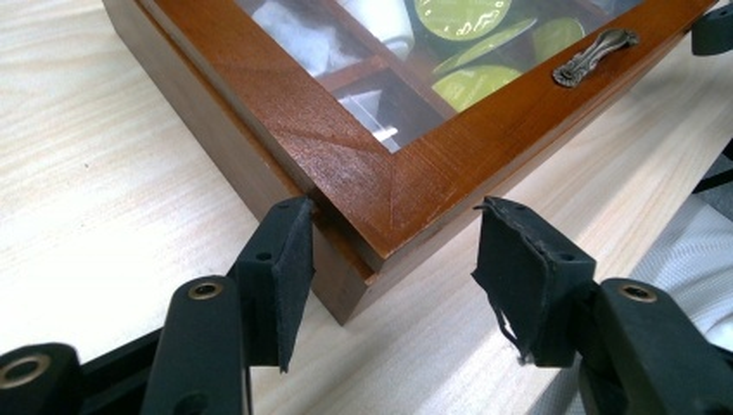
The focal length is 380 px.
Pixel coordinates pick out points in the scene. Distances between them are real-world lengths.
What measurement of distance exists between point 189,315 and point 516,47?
18.4cm

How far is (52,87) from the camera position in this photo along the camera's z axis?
6.75 inches

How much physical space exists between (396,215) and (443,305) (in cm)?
8.0

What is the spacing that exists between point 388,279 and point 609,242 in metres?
0.139

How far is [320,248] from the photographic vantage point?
0.099 metres

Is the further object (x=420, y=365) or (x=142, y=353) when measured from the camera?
(x=420, y=365)

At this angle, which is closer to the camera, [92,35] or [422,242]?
[422,242]

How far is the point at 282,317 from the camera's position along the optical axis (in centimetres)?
7.2

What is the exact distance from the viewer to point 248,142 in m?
0.103

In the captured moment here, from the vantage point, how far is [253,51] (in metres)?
0.108

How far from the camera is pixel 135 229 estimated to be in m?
0.146

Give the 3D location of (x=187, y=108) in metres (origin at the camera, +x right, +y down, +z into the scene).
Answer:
(-0.075, -0.042, 0.156)

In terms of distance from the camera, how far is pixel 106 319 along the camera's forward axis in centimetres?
12.8

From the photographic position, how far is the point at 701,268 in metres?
0.259

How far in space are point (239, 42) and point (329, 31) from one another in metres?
0.054

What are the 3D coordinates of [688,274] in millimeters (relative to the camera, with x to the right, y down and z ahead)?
(222, 46, 256)
